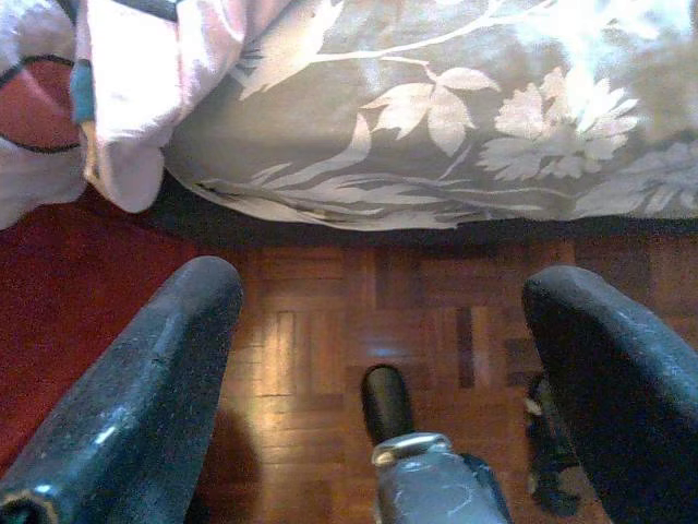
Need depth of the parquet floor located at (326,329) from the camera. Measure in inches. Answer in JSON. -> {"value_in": 26.9}
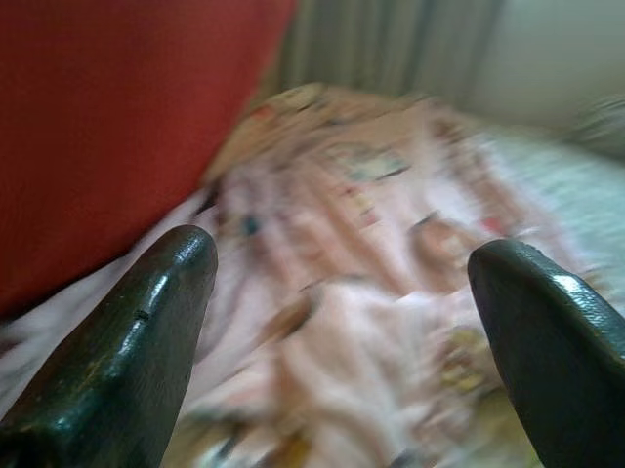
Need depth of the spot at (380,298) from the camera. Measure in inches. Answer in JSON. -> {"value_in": 18.4}
